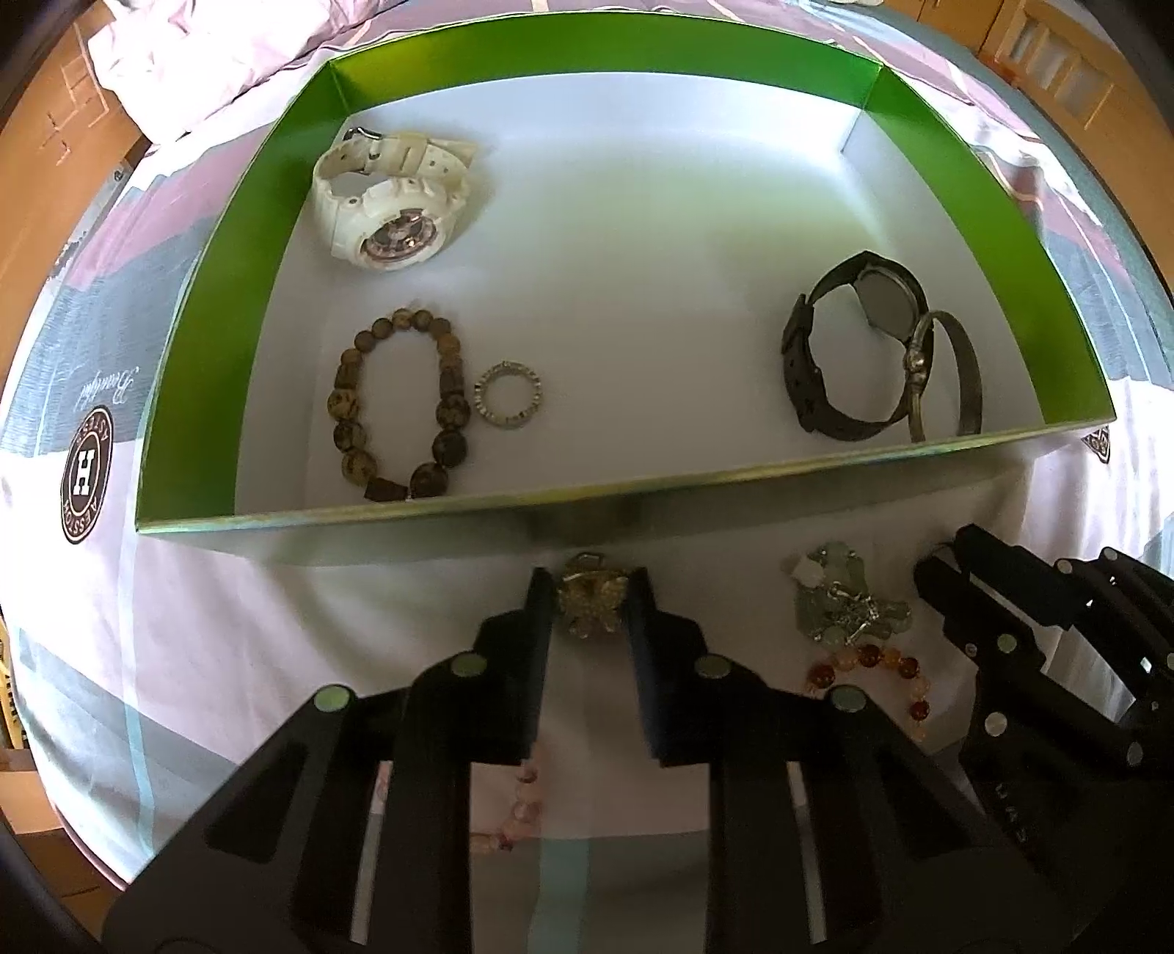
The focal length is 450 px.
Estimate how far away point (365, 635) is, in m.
0.121
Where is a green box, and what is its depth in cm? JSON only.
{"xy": [219, 309], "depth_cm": 8.7}
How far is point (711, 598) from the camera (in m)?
0.125
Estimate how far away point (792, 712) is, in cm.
6.7
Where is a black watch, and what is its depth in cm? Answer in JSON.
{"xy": [851, 352], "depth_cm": 14.9}
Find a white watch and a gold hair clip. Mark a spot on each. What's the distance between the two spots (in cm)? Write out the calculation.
White watch: at (388, 205), depth ≈ 11.9 cm
Gold hair clip: at (591, 605), depth ≈ 11.9 cm
Difference in the image plane ≈ 13.9 cm
Depth difference = 11.9 - 11.9 = 0.0 cm
Distance = sqrt(difference in the image plane^2 + depth difference^2) = sqrt(13.9^2 + 0.0^2) = 13.9 cm
